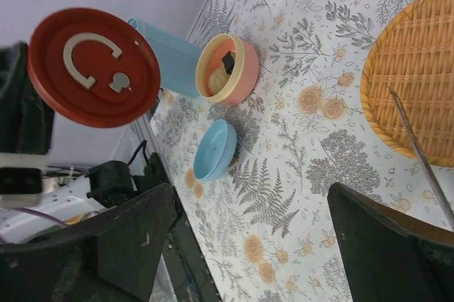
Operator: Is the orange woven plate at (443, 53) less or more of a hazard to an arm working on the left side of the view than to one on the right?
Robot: Less
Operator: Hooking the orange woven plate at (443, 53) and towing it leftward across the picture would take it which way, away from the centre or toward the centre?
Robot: Toward the centre
